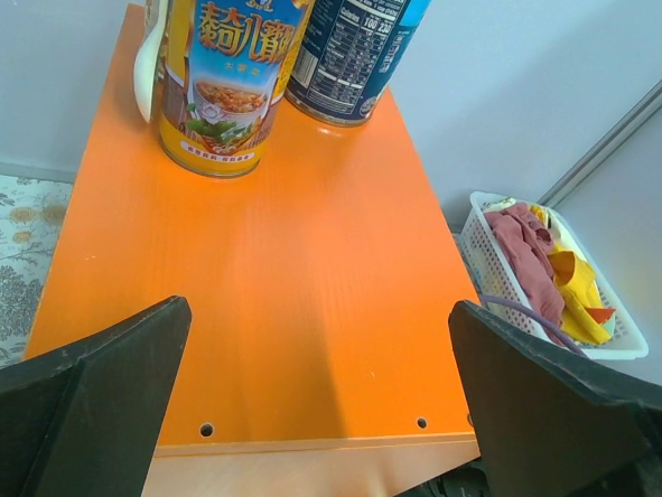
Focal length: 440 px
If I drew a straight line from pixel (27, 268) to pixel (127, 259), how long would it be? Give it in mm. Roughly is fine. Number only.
441
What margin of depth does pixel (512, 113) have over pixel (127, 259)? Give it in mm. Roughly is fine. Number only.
545
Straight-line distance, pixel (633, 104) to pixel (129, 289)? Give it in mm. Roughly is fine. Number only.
912
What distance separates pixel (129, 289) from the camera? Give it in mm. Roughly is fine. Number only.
193
